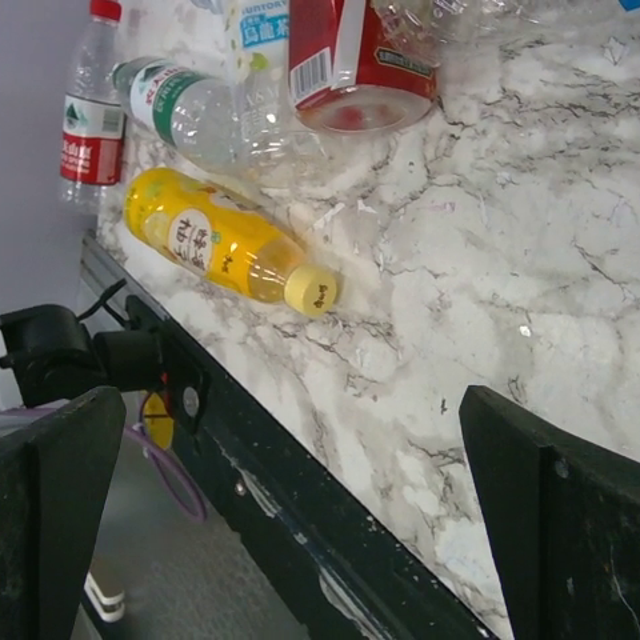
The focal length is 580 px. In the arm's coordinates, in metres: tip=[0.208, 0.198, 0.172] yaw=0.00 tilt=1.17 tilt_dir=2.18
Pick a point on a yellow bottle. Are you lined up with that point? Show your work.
Yellow bottle: pixel (206, 230)
Going straight down, the gripper lands at: (597, 360)
Error right in the picture ≈ -0.242 m
Error up in the picture ≈ 0.078 m
Picture right, in the arm's axes = (cos(yaw), sin(yaw)) = (cos(0.00), sin(0.00)) = (1.000, 0.000)
Picture up, in the arm's axes = (-sin(yaw), cos(yaw)) = (0.000, 1.000)
Move = error right · picture right + error up · picture up = -0.242 · (1.000, 0.000) + 0.078 · (0.000, 1.000) = (-0.242, 0.078) m
Target = tip + move = (0.208, 0.198) + (-0.242, 0.078) = (-0.034, 0.276) m
Length of the move = √((-0.242)² + 0.078²) = 0.254 m
Lined up (within 0.02 m)? 0.254 ≥ 0.02, so no
